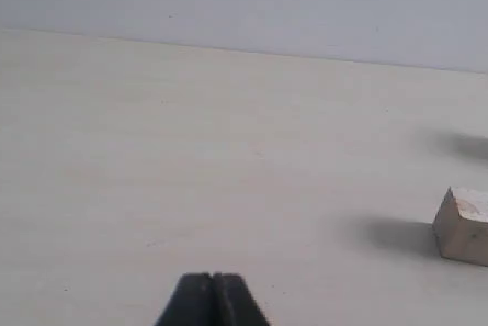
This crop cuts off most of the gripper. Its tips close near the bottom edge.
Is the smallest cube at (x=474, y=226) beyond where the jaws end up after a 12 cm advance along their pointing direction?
yes
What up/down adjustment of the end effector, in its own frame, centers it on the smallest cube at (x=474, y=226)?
3.9 in down
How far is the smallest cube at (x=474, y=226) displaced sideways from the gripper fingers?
7.2 in right
